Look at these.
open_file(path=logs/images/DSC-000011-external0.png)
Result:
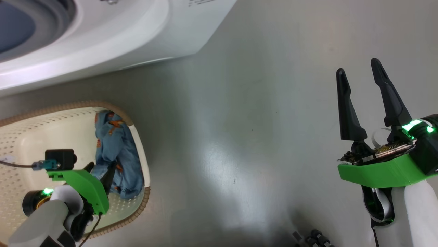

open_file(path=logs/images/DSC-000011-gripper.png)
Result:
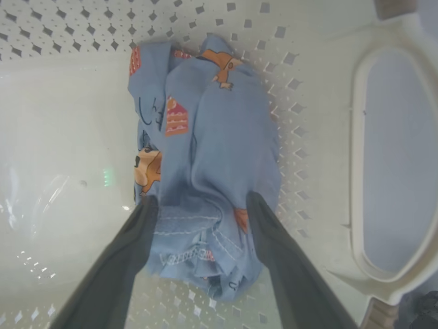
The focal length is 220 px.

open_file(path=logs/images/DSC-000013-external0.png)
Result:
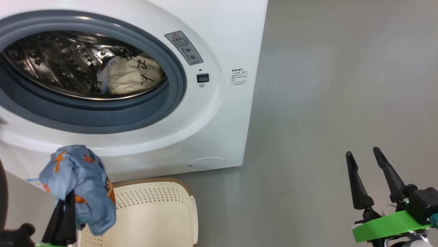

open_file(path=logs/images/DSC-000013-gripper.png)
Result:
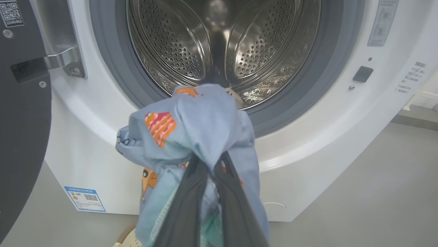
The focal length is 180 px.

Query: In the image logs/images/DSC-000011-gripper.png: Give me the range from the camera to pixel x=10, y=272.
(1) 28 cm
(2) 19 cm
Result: 2
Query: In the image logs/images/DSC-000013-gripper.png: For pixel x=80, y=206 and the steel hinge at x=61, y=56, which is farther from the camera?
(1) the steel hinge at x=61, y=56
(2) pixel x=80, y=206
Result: 2
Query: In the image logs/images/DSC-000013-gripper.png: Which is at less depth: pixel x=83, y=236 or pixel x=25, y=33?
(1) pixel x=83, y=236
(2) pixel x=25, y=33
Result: 2
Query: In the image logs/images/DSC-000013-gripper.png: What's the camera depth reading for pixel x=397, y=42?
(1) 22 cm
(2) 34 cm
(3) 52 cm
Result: 1
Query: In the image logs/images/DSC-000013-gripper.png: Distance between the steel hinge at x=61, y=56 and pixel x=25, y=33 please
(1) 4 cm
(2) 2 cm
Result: 1
